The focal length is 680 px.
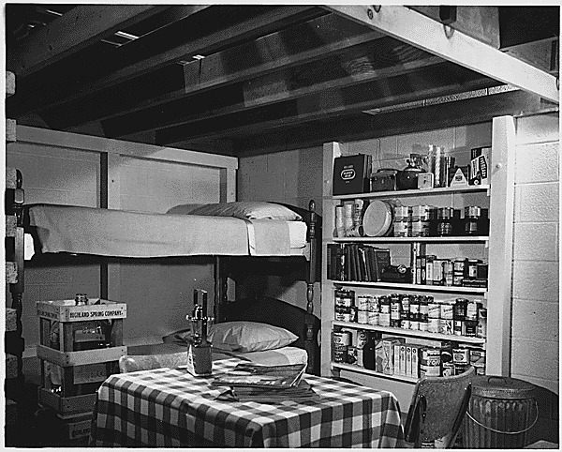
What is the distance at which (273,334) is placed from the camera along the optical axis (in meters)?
4.60

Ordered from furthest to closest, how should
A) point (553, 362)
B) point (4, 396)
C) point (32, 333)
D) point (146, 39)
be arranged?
point (32, 333) > point (553, 362) > point (146, 39) > point (4, 396)

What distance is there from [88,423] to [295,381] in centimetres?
166

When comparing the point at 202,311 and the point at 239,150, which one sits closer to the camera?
the point at 202,311

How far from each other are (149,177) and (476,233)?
245 cm

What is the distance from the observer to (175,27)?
2.81 m

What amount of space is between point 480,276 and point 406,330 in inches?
23.3

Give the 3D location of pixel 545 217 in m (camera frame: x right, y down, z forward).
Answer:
(1.42, -0.05, 3.63)

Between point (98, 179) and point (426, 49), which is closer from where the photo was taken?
point (426, 49)

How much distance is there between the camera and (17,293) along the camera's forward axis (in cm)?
337

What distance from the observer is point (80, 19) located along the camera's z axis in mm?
2629

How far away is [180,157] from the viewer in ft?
16.7

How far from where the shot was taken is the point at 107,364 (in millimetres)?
4016

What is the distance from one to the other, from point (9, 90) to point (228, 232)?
2.30m

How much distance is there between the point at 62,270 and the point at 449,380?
2.84m

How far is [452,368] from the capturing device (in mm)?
3844

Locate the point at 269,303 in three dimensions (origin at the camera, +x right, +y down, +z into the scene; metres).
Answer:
(-0.09, 0.59, 5.20)

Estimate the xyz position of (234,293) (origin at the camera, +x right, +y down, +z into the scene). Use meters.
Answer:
(-0.37, 0.55, 5.45)

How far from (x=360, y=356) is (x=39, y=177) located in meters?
2.37

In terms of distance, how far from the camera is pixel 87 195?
461 cm

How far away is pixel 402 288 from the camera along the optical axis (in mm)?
4148

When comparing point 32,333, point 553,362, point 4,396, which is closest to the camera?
point 4,396

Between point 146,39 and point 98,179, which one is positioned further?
point 98,179
